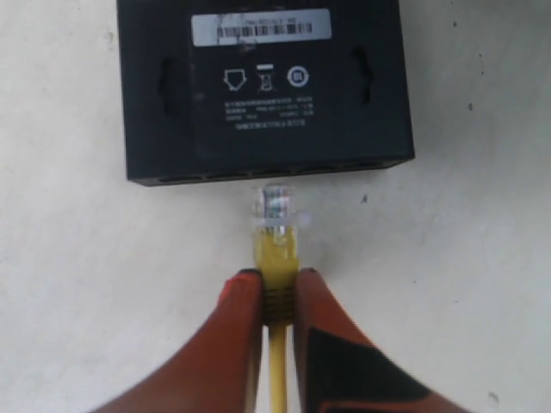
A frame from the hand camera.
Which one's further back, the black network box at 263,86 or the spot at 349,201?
The spot at 349,201, by depth.
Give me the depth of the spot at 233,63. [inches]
Somewhere near 4.5 in.
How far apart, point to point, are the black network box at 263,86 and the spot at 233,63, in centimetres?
Looks like 1.0 cm.
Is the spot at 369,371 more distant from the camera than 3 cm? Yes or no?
Yes.
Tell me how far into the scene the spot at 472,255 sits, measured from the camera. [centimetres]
Its depth is about 14.2 cm.
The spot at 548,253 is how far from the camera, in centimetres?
The camera is 14.3 cm from the spot at 548,253.
